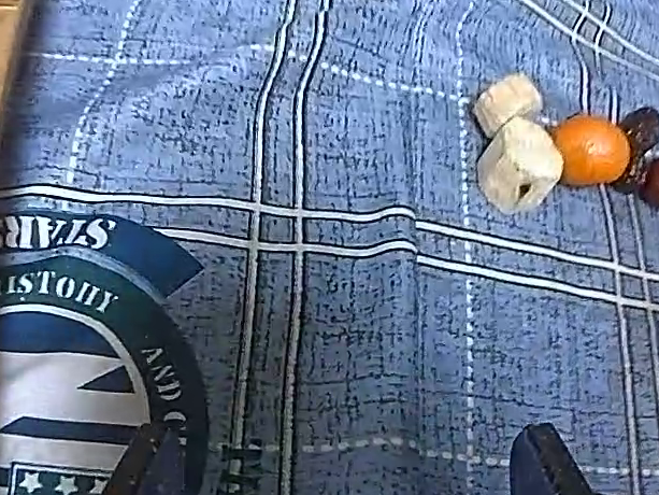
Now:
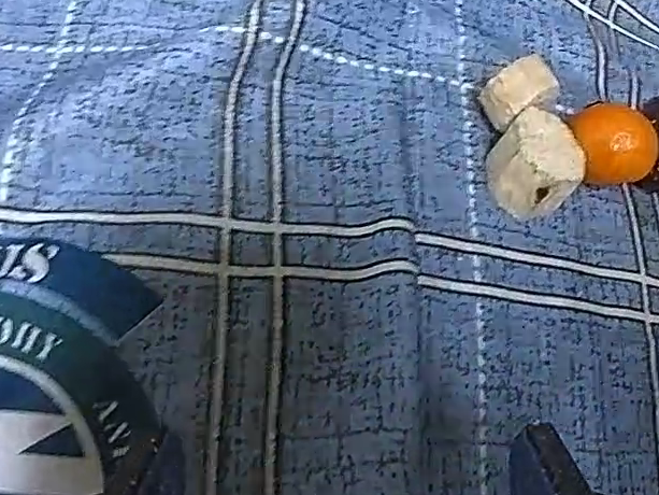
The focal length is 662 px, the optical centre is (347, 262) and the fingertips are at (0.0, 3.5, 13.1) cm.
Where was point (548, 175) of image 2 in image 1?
[529, 174]
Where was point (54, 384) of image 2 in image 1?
[110, 332]
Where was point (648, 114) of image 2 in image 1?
[624, 126]
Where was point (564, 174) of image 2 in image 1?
[543, 173]
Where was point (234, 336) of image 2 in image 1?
[262, 298]
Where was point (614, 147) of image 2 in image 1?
[589, 152]
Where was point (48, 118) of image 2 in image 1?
[109, 116]
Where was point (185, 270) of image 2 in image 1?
[222, 244]
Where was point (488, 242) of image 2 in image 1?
[478, 231]
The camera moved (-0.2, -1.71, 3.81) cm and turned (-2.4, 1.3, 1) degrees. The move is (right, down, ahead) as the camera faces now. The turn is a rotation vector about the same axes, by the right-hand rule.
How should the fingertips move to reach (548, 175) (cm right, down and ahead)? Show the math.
Same point in image 1: (529, 174)
Lens distortion: small
Corrected for the turn = (529, 174) rotated by (2.4, -1.3, -1) degrees = (512, 143)
Parallax in x = 512 − 548 = -36 px
Pixels from centre = 512 − 347 = 165 px
Depth = (focal length × move right − pixels from centre × move ahead) ÷ parallax = (662 × (-0.2) − 165 × 3.81) ÷ (-36) = (-132.4 − 628.65) ÷ (-36) = -761.05 ÷ (-36) = 21.1 cm
Right of the camera ≈ 6.6 cm
Down from the camera ≈ -2.9 cm
Offset = (right, down, depth) − fingertips = (6.6, -2.9, 21.1) − (0.0, 3.5, 13.1) = (6.6, -6.4, 8.0) cm
Would the fingertips close on that exact spot? no
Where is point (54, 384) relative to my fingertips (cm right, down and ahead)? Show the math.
Same point in image 1: (110, 332)
Lens distortion: too large to triangulate
Depth by eye ≈ 15.9 cm
Right of the camera ≈ -7.7 cm
Down from the camera ≈ 3.2 cm
Offset = (right, down, depth) − fingertips = (-7.7, 3.2, 15.9) − (0.0, 3.5, 13.1) = (-7.7, -0.3, 2.8) cm
Would the fingertips close on that exact spot? no
